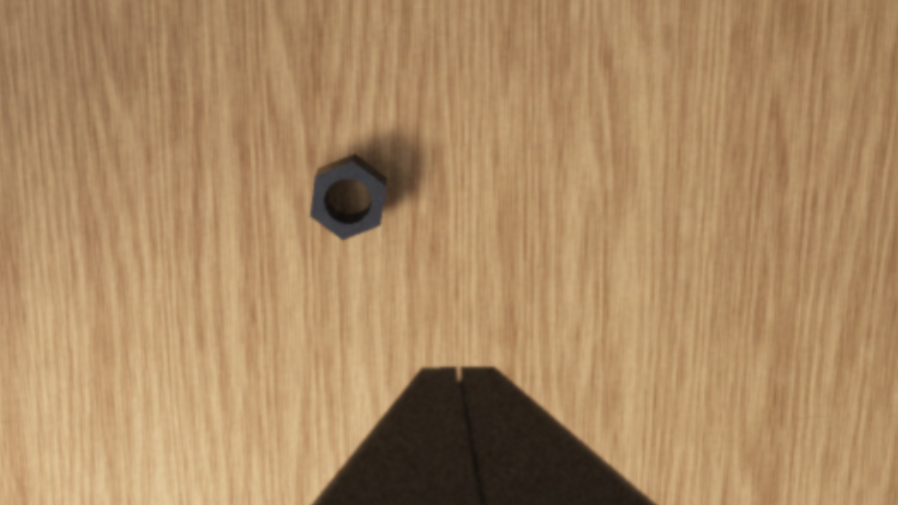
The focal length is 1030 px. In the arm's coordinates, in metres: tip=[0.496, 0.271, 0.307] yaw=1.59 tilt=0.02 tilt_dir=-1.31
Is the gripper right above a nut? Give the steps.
Nut: pixel (341, 219)
Where the gripper would land: (432, 128)
Error right in the picture ≈ -0.033 m
Error up in the picture ≈ -0.032 m
Picture right, in the arm's axes = (cos(yaw), sin(yaw)) = (cos(1.59), sin(1.59)) = (-0.019, 1.000)
Picture up, in the arm's axes = (-sin(yaw), cos(yaw)) = (-1.000, -0.019)
Move = error right * picture right + error up * picture up = -0.033 * (-0.019, 1.000) + (-0.032) * (-1.000, -0.019) = (0.033, -0.032) m
New position = tip + move = (0.496, 0.271) + (0.033, -0.032) = (0.529, 0.239) m
Length of the move = sqrt(0.033^2 + (-0.032)^2) = 0.046 m
Lined up (within 0.02 m)? 0.046 >= 0.02, so no
